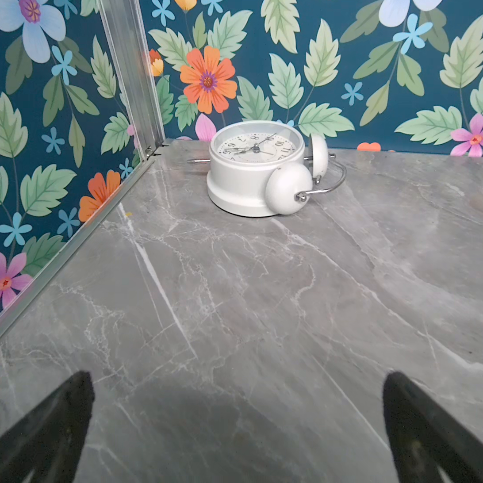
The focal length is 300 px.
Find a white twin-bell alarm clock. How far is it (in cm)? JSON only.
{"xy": [261, 181], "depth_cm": 28.4}
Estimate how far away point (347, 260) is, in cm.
25.8
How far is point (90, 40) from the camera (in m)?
0.380
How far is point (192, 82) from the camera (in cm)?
44.8
